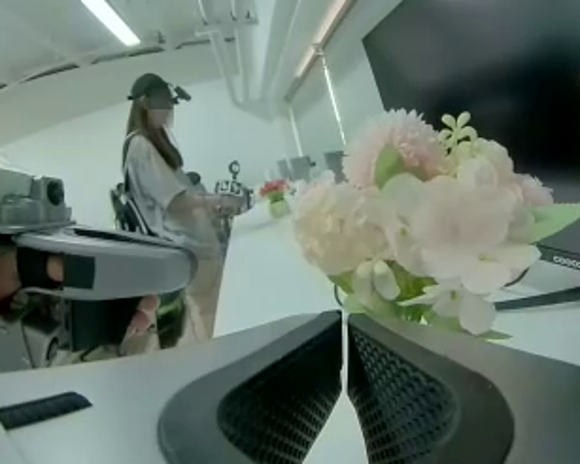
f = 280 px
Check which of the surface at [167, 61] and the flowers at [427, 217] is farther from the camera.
surface at [167, 61]

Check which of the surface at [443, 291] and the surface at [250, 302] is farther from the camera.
surface at [250, 302]

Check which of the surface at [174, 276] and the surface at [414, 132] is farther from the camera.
surface at [174, 276]

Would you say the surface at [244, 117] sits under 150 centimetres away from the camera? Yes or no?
no

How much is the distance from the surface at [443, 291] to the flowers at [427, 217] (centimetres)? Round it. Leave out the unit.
3

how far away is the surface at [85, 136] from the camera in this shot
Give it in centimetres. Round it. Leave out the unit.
382

